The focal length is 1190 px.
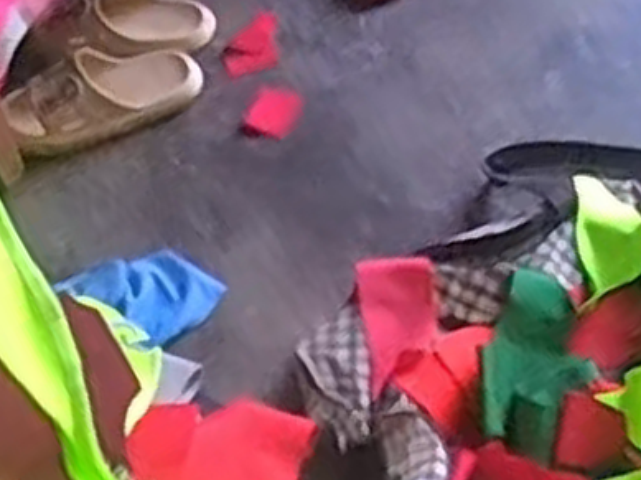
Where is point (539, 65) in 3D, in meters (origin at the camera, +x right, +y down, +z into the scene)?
(0.245, -0.196, 1.329)

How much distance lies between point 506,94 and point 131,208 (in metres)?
0.425

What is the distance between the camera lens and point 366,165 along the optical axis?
1252 mm

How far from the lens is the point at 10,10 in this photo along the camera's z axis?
0.982m

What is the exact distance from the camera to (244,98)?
1.324m

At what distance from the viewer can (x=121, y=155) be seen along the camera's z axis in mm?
1282

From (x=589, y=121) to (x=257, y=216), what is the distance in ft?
1.211

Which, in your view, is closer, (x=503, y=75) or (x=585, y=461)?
(x=585, y=461)

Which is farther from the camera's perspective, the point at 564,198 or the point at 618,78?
the point at 618,78

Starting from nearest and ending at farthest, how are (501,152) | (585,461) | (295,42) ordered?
(585,461)
(501,152)
(295,42)

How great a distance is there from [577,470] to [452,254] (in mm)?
214

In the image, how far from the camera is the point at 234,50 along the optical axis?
53.58 inches

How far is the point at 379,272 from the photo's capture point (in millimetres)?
1061

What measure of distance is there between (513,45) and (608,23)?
0.113m

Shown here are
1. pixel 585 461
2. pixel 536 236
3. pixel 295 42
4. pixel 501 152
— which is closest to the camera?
pixel 585 461

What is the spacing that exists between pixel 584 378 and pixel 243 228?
0.376m

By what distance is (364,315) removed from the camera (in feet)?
3.483

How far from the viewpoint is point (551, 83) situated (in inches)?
51.66

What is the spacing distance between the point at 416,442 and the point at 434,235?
0.300 m

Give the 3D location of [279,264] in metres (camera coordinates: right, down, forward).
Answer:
(-0.041, 0.023, 1.192)

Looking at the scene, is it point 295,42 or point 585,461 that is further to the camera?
point 295,42

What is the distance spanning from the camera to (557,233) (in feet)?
3.602

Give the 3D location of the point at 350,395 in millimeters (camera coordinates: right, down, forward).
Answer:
(25, 130, 1038)
